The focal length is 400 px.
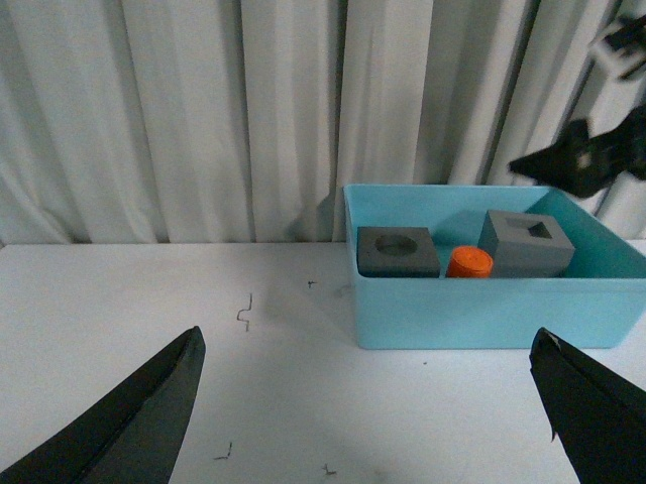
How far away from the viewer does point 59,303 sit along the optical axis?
1.685ft

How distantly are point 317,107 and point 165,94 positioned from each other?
19.2 centimetres

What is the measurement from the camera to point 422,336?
0.434 meters

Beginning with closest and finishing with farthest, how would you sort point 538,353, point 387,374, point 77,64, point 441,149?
point 538,353 < point 387,374 < point 77,64 < point 441,149

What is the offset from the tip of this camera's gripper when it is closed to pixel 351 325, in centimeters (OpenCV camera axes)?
(2.6, 7.1, 38.2)

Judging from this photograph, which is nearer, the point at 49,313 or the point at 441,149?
the point at 49,313

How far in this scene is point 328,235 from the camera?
2.094 feet

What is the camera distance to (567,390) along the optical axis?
8.6cm

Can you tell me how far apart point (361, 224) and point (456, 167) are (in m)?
0.159

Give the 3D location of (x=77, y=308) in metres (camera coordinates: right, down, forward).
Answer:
(-0.310, 0.076, 0.505)

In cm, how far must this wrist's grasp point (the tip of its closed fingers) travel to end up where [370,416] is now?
31.0

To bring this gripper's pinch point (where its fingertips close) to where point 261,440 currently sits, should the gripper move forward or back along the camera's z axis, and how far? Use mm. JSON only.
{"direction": "forward", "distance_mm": 253}

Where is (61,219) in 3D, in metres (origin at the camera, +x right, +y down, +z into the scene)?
(-0.403, -0.044, 0.616)

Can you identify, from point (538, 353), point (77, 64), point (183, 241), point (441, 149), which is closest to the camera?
point (538, 353)

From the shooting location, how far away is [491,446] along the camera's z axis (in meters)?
0.352

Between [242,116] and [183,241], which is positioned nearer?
[242,116]

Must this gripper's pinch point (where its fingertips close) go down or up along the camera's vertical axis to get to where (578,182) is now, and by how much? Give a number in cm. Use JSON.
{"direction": "up", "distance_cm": 7.5}

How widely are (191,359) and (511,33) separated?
1.797ft

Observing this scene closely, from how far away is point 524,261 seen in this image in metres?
0.476

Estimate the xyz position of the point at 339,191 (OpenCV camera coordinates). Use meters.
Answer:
(0.025, -0.083, 0.588)

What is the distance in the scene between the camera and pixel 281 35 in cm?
46.3

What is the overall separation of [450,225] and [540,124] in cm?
18.2

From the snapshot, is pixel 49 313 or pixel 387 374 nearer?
pixel 387 374

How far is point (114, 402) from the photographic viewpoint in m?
0.072

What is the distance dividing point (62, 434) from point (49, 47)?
1.801ft

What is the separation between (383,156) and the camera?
55.7cm

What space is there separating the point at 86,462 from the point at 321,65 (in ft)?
1.652
